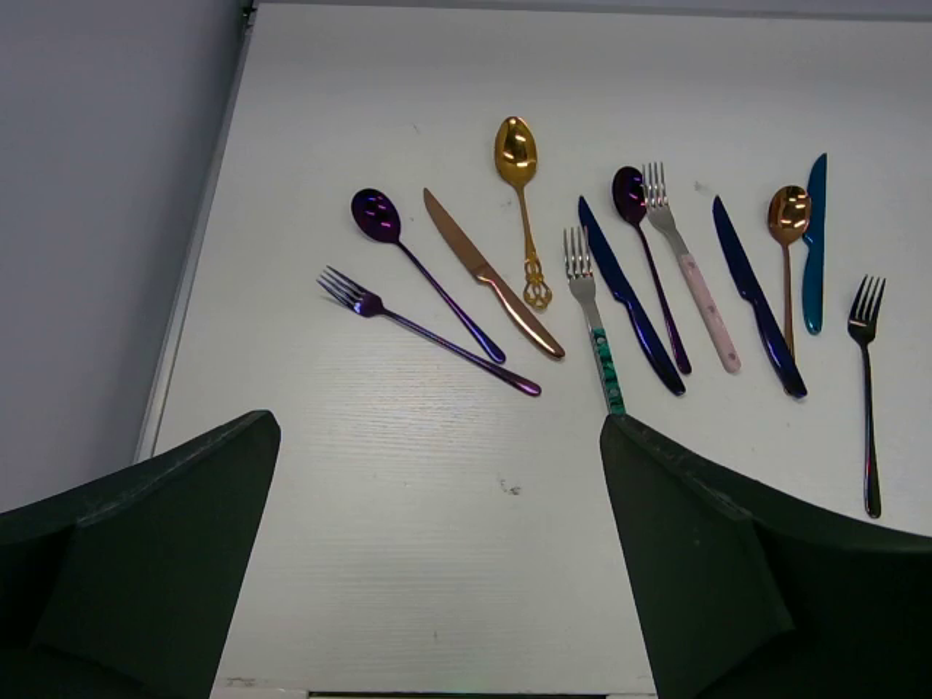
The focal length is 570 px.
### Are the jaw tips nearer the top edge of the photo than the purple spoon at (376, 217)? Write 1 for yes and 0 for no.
0

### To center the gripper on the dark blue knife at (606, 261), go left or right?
right

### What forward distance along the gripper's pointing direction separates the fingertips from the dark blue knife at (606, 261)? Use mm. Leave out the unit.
319

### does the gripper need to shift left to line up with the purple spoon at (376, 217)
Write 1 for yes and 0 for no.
1

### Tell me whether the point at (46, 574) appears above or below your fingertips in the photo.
below

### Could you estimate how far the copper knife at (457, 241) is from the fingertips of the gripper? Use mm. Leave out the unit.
398

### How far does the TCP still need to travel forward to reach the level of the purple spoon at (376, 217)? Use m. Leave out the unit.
0.345

